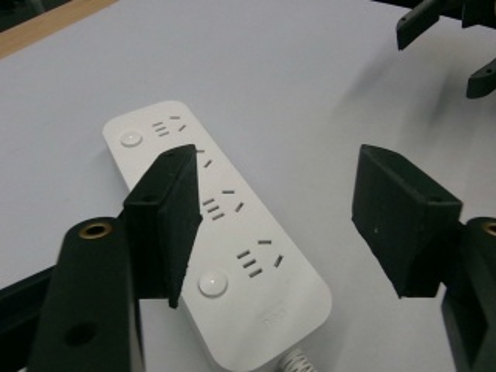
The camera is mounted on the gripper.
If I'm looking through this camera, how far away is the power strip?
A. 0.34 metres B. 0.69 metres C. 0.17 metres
C. 0.17 metres
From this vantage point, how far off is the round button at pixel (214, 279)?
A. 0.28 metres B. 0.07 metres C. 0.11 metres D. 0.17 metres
D. 0.17 metres
